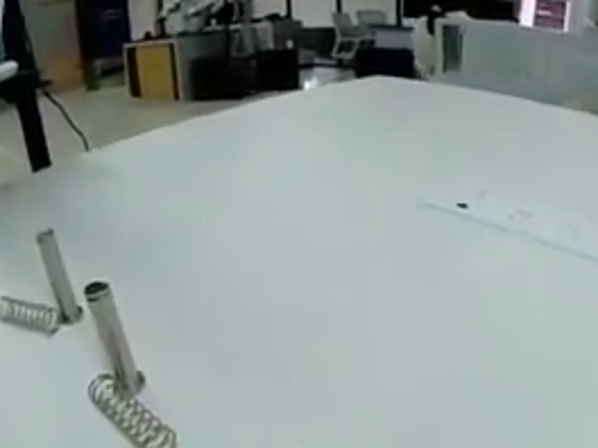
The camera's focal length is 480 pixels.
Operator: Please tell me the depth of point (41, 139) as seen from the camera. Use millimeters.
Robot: 684mm.
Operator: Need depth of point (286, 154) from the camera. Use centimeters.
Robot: 54.3cm.
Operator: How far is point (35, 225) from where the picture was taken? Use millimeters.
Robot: 408mm.
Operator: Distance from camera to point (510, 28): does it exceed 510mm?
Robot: Yes.
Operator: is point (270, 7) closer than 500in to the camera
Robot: Yes.
